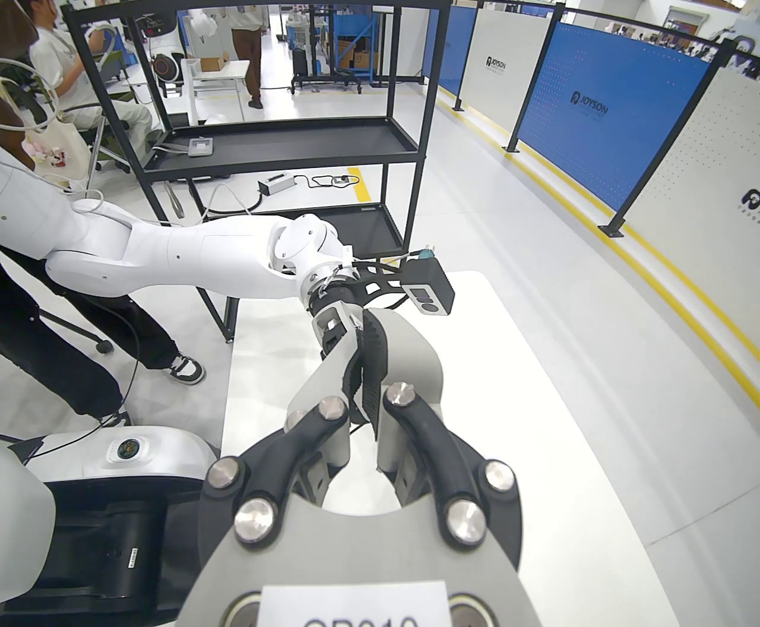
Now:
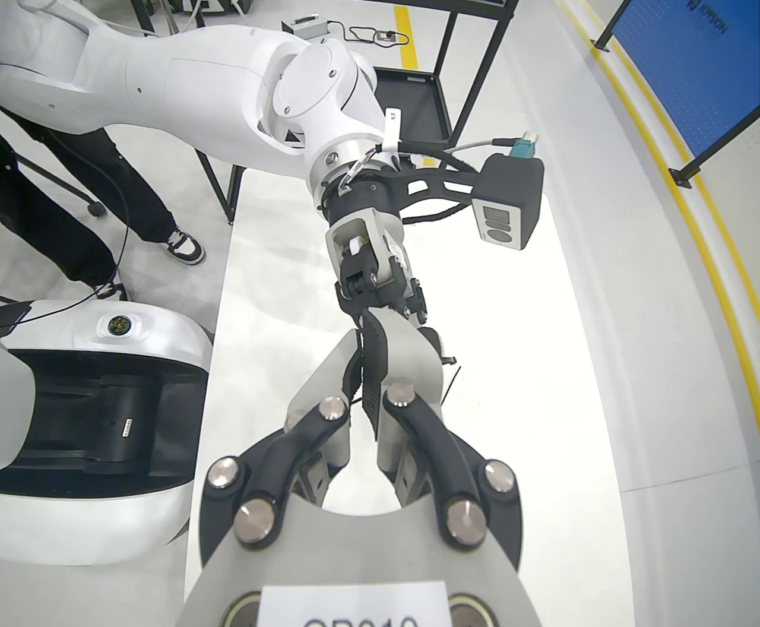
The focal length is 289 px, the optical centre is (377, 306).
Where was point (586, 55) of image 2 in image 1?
[501, 159]
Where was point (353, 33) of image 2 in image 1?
[315, 181]
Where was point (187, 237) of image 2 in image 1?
[189, 360]
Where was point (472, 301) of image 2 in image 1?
[443, 365]
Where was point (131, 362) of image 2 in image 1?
[137, 486]
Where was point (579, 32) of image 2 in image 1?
[491, 144]
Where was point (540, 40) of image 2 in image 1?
[463, 158]
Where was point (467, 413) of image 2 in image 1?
hidden
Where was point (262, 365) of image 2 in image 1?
hidden
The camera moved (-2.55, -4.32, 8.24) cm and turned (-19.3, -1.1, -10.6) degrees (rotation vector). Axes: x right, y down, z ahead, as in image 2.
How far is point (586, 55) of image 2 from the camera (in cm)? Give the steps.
In image 1: (501, 159)
Lens distortion: too large to triangulate
Depth ≈ 171.7 cm
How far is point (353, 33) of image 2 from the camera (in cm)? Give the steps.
In image 1: (315, 181)
Lens distortion: too large to triangulate
Depth ≈ 143.3 cm
